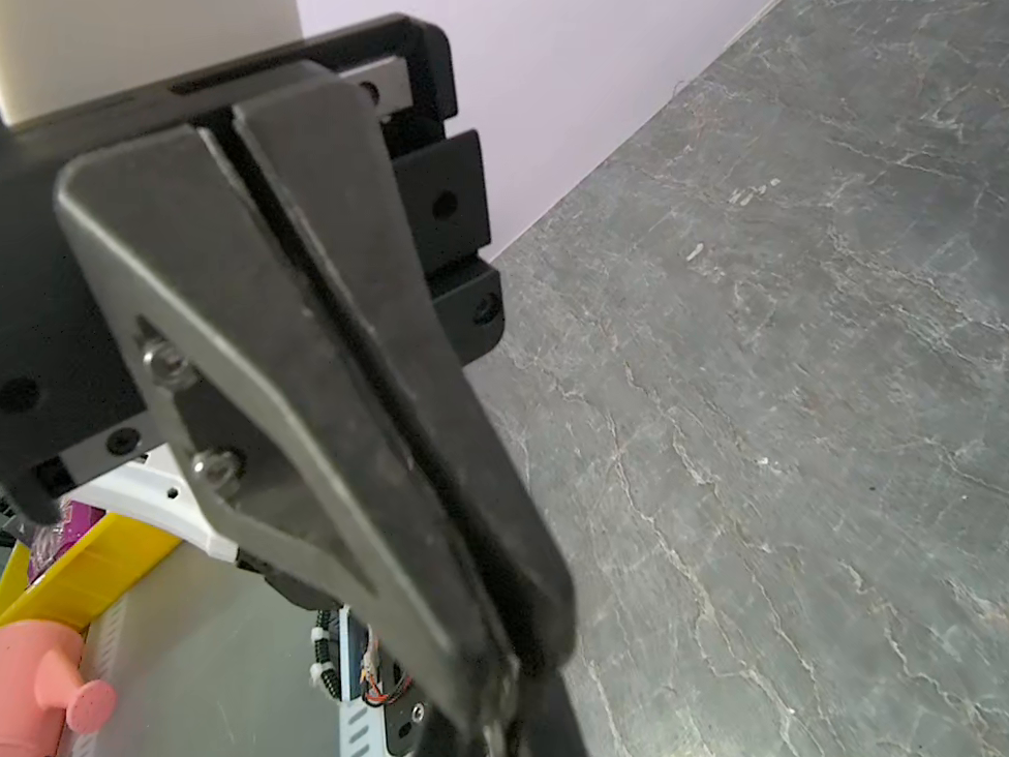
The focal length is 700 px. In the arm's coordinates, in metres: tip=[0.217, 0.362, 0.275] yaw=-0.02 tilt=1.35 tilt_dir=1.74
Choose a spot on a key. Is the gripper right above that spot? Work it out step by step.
Key: pixel (495, 727)
Where the gripper would land: (485, 687)
Gap right in the picture ≈ 0.016 m
Gap up in the picture ≈ -0.012 m
Picture right, in the arm's axes = (cos(yaw), sin(yaw)) = (cos(-0.02), sin(-0.02)) = (1.000, -0.020)
Picture up, in the arm's axes = (-sin(yaw), cos(yaw)) = (0.020, 1.000)
Move = gap right × picture right + gap up × picture up = 0.016 × (1.000, -0.020) + (-0.012) × (0.020, 1.000) = (0.016, -0.012) m
Goal = tip + move = (0.217, 0.362) + (0.016, -0.012) = (0.233, 0.350) m
Distance to move = √(0.016² + (-0.012)²) = 0.02000 m
Lined up (within 0.02 m)? 0.02000 ≥ 0.02, so no
